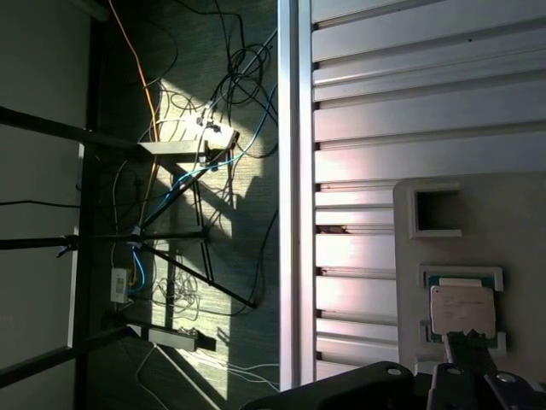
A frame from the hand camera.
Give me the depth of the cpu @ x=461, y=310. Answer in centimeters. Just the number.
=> 28.2
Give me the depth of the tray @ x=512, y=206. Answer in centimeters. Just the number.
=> 29.0
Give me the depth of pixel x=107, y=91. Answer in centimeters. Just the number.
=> 165.8
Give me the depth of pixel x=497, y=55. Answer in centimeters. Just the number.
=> 31.1
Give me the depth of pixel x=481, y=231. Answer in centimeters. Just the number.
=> 29.5
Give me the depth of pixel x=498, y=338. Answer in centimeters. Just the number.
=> 28.0
